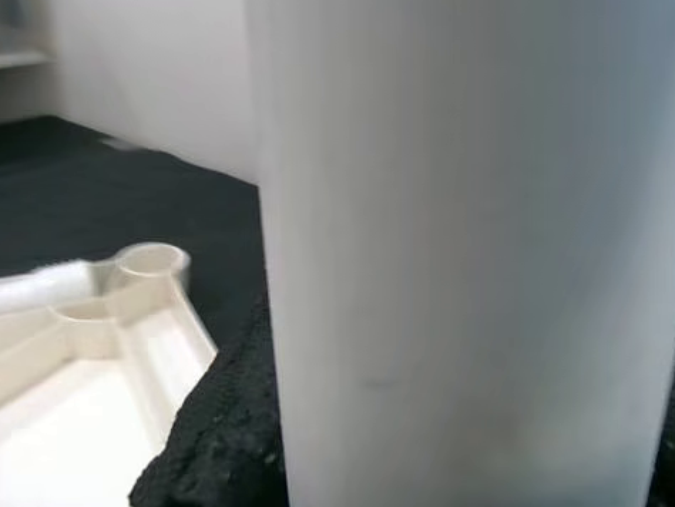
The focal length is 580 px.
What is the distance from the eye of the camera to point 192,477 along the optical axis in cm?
6.0

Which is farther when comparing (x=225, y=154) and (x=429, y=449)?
(x=225, y=154)

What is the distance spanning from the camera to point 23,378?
1.348 ft

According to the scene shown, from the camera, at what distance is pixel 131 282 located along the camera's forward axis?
49.0 centimetres

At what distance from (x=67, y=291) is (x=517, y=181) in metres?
0.463

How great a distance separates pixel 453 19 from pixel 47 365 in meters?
0.444

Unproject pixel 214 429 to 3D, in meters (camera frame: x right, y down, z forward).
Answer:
(-0.013, 0.019, 0.064)

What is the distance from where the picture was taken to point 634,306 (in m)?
0.052

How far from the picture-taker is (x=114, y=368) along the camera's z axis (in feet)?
1.392

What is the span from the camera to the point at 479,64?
0.139 ft

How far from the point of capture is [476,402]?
0.174 feet

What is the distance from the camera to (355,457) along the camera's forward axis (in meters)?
0.057

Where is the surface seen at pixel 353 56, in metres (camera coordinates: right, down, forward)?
(0.001, -0.016, 0.045)

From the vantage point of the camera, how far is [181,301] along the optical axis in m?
0.468

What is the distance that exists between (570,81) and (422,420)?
3.3 centimetres

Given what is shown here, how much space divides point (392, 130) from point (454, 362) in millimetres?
22

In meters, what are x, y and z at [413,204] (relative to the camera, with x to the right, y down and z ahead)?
(0.006, -0.004, 0.048)

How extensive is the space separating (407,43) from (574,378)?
34mm

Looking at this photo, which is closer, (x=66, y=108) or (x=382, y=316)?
(x=382, y=316)
